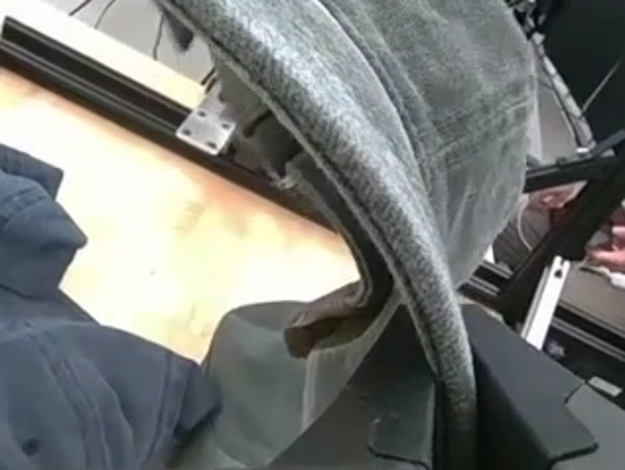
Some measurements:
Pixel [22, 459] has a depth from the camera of 34.5 cm.
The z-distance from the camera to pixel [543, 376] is 7.5 cm.
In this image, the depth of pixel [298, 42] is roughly 7.8 cm.
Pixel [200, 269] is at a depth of 60.3 cm.
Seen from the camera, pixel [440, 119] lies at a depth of 10.2 cm.
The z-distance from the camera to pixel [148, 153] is 70.4 cm.
